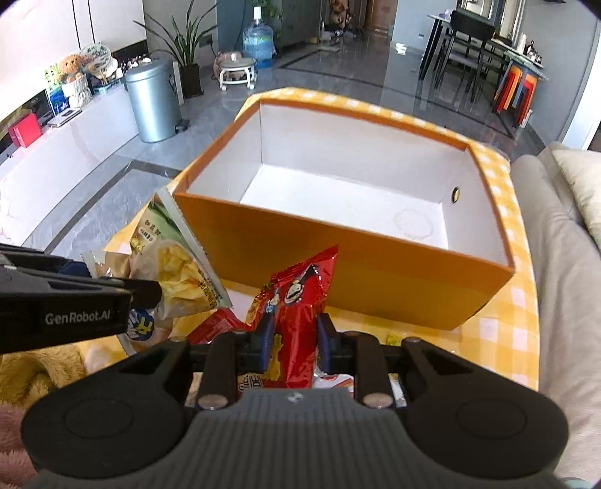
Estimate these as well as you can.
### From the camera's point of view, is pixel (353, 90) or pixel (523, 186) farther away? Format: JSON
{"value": "pixel (353, 90)"}

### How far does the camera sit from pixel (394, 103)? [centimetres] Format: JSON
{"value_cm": 169}

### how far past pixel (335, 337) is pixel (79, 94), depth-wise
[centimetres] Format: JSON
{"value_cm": 80}

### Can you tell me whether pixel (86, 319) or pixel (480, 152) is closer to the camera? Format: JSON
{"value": "pixel (86, 319)"}

